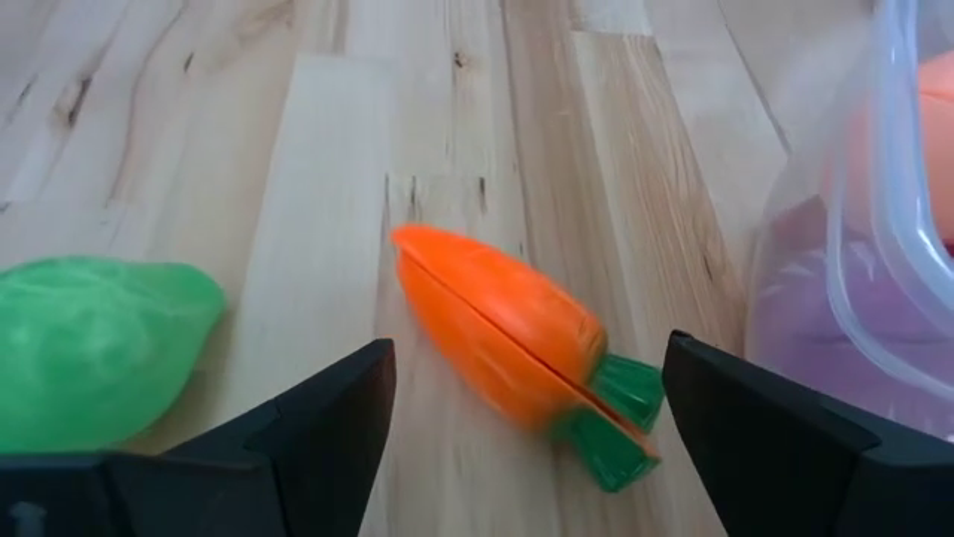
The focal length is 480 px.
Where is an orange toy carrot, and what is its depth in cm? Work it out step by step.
Position in the image: (522, 340)
Endpoints: (395, 242), (650, 446)
Apparent span = √((650 - 395)² + (446 - 242)²) = 327 px
Physical span ≈ 8.8 cm
Distance from the camera = focal length · physical span / apparent span = 480 · 8.8 / 327 = 12.9 cm
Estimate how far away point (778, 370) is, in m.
0.14
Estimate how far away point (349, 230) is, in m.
0.17
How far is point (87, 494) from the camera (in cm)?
3.6
